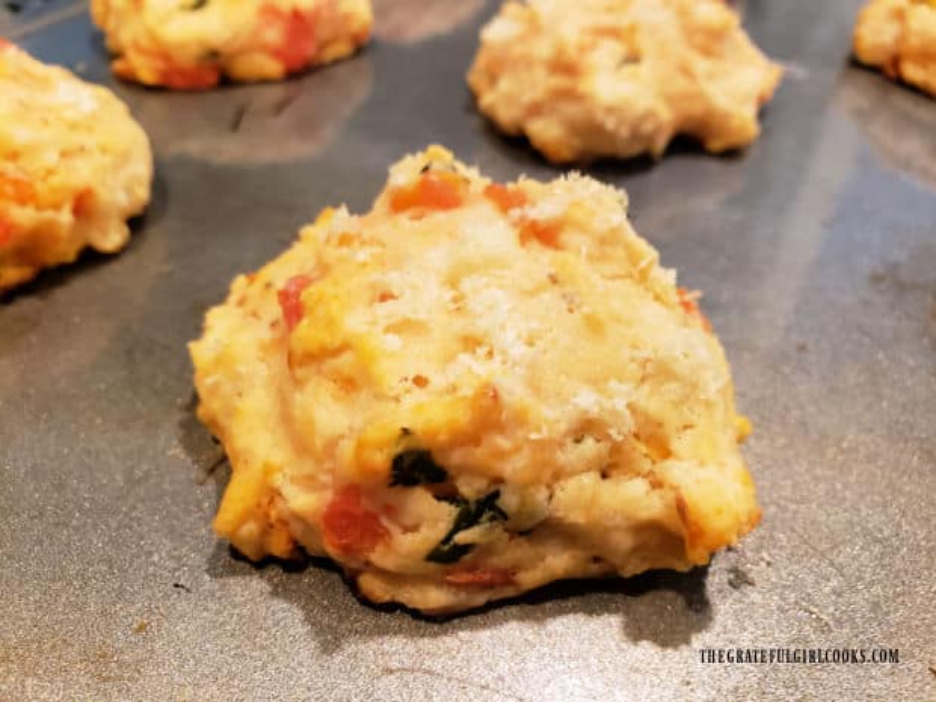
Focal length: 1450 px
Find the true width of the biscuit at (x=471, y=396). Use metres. Approximately 0.064 metres.
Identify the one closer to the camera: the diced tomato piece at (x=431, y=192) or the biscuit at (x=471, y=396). The biscuit.
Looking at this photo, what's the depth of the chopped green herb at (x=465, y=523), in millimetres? Approximately 162 millimetres.
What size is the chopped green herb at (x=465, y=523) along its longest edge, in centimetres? Approximately 1.1 centimetres.
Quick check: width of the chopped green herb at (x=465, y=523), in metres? Approximately 0.006 metres.
